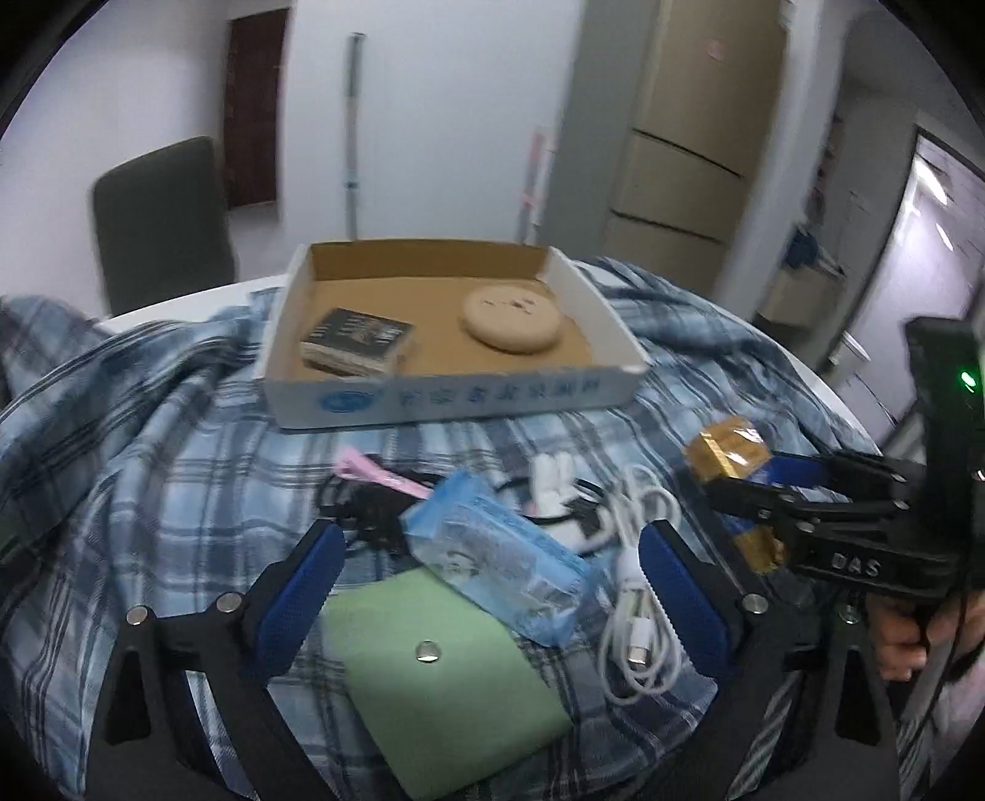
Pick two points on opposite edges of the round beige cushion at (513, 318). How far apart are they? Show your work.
Physical span ≈ 8.1 cm
Opposite edges: (461, 312), (562, 325)
Span in pixels = sqrt((562 - 461)^2 + (325 - 312)^2) = 102 px
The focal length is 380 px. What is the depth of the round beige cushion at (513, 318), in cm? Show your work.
Depth = focal length * physical span / span in pixels = 380 * 8.1 / 102 = 30.2 cm
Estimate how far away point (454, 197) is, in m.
1.189
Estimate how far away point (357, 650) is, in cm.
12.3
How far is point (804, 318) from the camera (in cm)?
153.3
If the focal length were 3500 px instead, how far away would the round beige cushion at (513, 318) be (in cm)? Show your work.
Depth = focal length * physical span / span in pixels = 3500 * 8.1 / 102 = 277.9 cm
